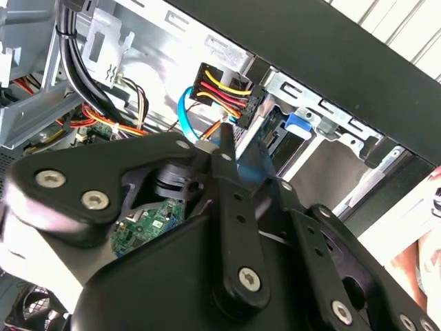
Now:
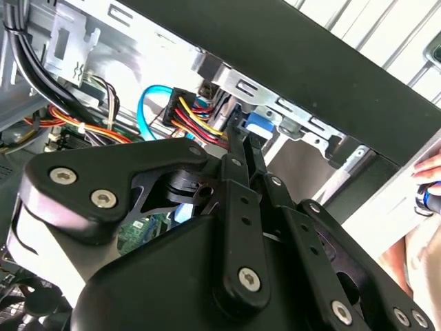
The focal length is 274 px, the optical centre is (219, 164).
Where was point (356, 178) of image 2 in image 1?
[391, 179]
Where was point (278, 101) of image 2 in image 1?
[320, 103]
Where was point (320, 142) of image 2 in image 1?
[356, 143]
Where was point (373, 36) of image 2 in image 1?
[395, 41]
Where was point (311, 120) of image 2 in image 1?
[350, 121]
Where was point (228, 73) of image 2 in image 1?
[275, 76]
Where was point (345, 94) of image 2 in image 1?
[386, 97]
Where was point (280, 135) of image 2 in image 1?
[317, 136]
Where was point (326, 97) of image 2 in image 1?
[368, 100]
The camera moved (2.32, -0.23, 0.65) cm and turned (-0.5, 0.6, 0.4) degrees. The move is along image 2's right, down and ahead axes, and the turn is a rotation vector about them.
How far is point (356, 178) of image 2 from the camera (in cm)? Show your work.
Same point in image 1: (391, 179)
Lens distortion: small
Without the rotation = (391, 179) rotated by (0.5, -0.6, -0.4) degrees = (387, 175)
Disparity in x = 387 − 356 = 31 px
Pixels from centre = 387 − 219 = 168 px
Depth = (focal length × move right − pixels from centre × move ahead) ÷ disparity = (274 × 2.32 − 168 × 0.65) ÷ 31 = (635.68 − 109.2) ÷ 31 = 526.48 ÷ 31 = 17.0 cm
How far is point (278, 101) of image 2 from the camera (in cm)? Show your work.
Same point in image 1: (320, 103)
Lens distortion: small
Without the rotation = (320, 103) rotated by (0.5, -0.6, -0.4) degrees = (317, 100)
Disparity in x = 317 − 278 = 39 px
Pixels from centre = 317 − 219 = 98 px
Depth = (focal length × move right − pixels from centre × move ahead) ÷ disparity = (274 × 2.32 − 98 × 0.65) ÷ 39 = (635.68 − 63.7) ÷ 39 = 571.98 ÷ 39 = 14.7 cm
